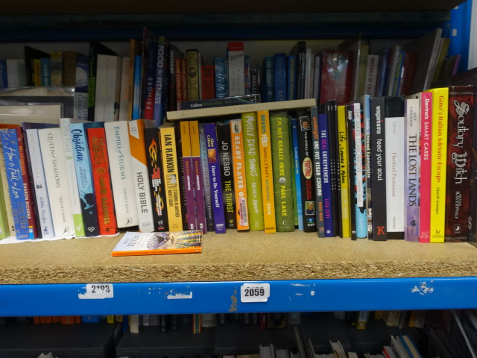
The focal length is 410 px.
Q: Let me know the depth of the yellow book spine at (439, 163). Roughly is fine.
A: 0.66 m.
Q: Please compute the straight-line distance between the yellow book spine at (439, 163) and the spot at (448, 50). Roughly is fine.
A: 0.34 m.
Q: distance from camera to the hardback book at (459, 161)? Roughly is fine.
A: 0.66 m.
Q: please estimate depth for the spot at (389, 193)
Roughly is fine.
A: 0.68 m.
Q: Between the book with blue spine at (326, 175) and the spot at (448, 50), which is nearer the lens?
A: The book with blue spine at (326, 175).
